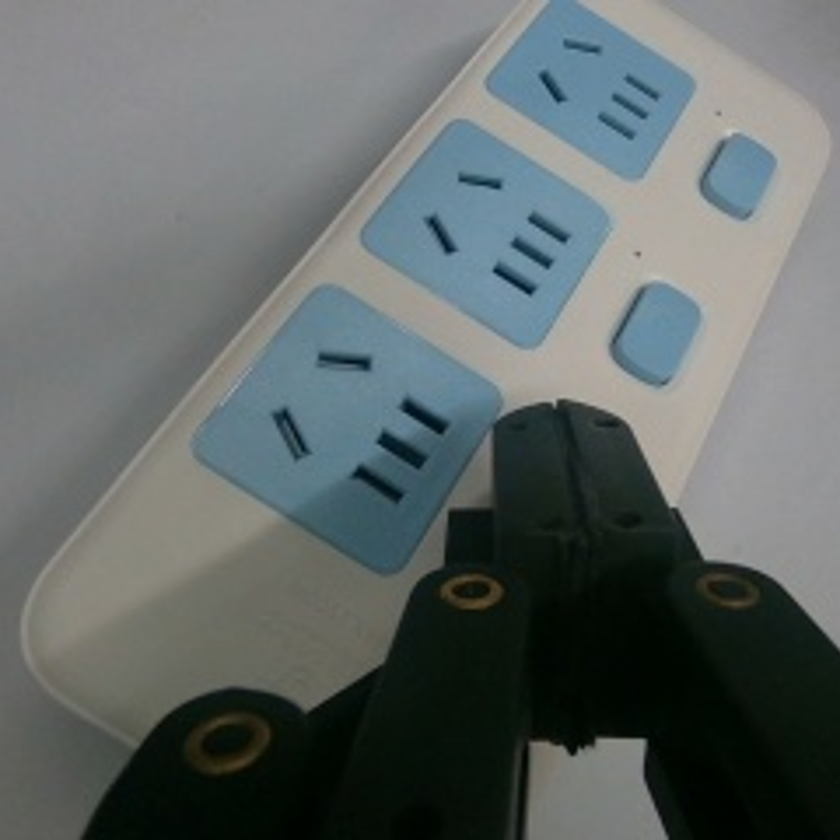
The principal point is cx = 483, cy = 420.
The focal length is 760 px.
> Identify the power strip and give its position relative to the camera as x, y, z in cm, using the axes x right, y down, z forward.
(1.0, -2.6, 12.8)
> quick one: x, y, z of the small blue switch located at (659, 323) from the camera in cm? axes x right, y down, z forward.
(3.0, -1.7, 13.0)
